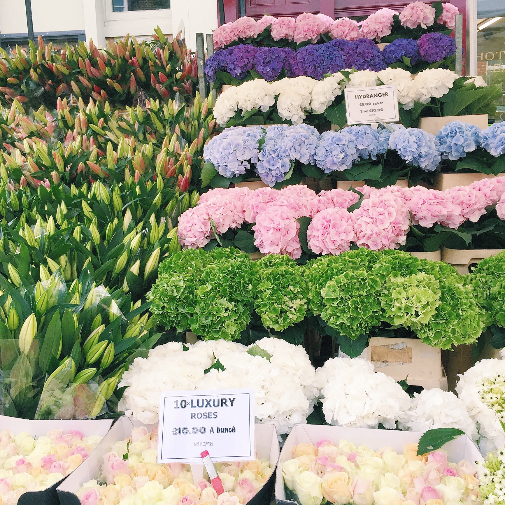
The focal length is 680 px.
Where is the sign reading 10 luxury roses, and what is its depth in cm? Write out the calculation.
Location: (206, 425)
Opposite edges: (158, 431), (253, 422)
Span in the image = √((253 − 158)² + (431 − 422)²) = 95 px
Actual span ≈ 20.3 cm
Distance = focal length × actual span ÷ span in the image = 680 × 20.3 ÷ 95 = 145.3 cm
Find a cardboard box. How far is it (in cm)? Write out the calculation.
Location: (445, 119)
Opposite edges: (419, 124), (487, 118)
Span in the image = √((487 − 419)² + (124 − 118)²) = 68 px
Actual span ≈ 26.8 cm
Distance = focal length × actual span ÷ span in the image = 680 × 26.8 ÷ 68 = 268.0 cm
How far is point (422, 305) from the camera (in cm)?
174.5
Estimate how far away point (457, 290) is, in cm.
178.3
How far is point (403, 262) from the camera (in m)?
1.866
